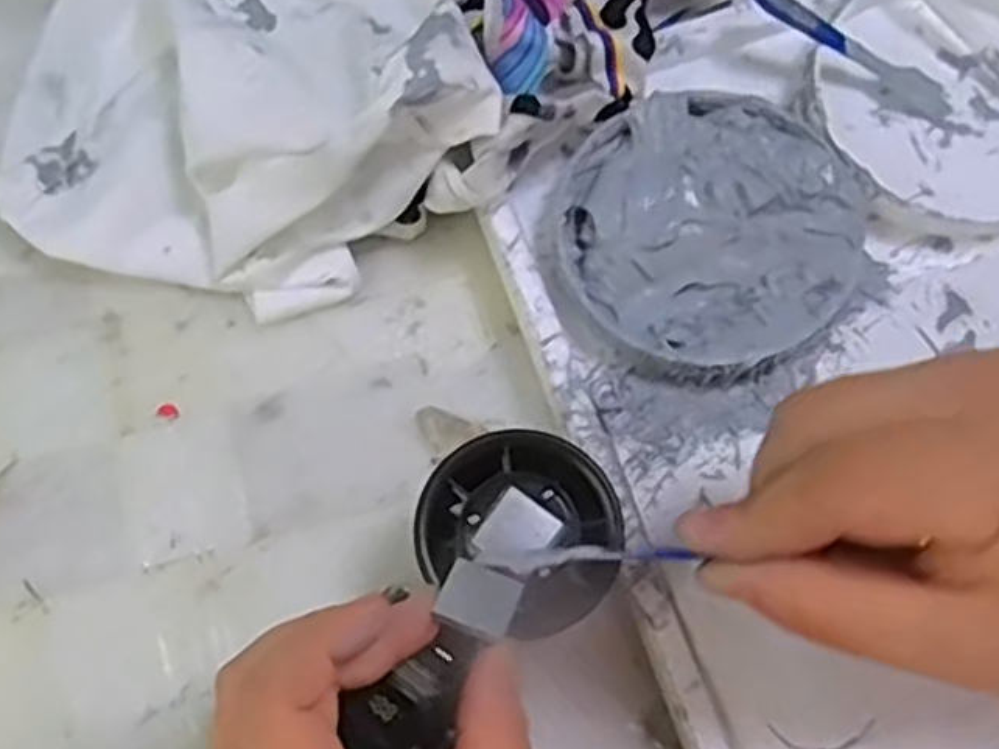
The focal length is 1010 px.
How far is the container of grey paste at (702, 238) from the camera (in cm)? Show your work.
Opposite edges: (538, 238), (867, 238)
Physical size ~ 11.1 cm
Size in the image = 867 - 538 = 329 px
Depth = focal length * physical size / size in the image = 1010 * 11.1 / 329 = 34.1 cm
